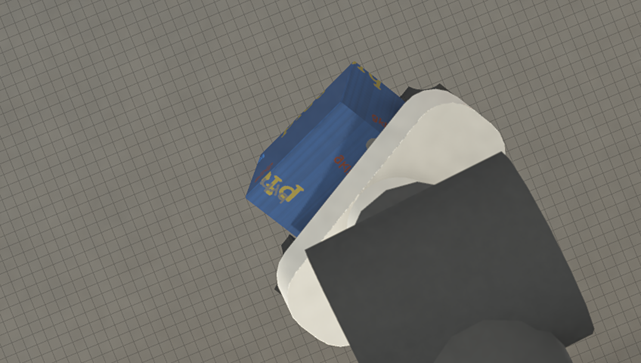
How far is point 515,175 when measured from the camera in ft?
2.69

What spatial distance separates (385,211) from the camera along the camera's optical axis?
2.761ft

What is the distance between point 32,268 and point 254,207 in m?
0.24

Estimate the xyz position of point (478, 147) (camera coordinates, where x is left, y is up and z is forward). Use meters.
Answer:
(-0.075, 0.016, 0.965)

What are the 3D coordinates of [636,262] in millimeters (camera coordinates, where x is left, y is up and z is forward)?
(-328, -84, 2111)

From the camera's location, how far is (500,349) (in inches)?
31.50

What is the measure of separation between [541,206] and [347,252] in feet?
4.29

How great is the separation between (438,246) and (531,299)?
0.139 ft

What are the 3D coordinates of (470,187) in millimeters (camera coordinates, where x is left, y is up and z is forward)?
(-61, -2, 823)

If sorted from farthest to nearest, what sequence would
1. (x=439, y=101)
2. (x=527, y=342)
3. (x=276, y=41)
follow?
(x=276, y=41), (x=439, y=101), (x=527, y=342)

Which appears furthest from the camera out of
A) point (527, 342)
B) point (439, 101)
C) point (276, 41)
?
point (276, 41)

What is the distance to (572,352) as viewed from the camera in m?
2.11

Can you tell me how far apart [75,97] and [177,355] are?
28.7 cm

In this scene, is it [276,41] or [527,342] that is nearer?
[527,342]

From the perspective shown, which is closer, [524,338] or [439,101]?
[524,338]

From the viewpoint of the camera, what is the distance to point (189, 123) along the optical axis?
2.11m

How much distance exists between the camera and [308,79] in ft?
6.92

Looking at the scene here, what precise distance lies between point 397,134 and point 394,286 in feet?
0.59

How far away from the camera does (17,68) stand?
6.923ft

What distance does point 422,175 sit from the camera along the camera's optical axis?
96.4 centimetres

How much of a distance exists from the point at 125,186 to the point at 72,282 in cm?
11.4

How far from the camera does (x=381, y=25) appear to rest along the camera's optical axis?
2110mm

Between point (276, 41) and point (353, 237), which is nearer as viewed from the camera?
point (353, 237)
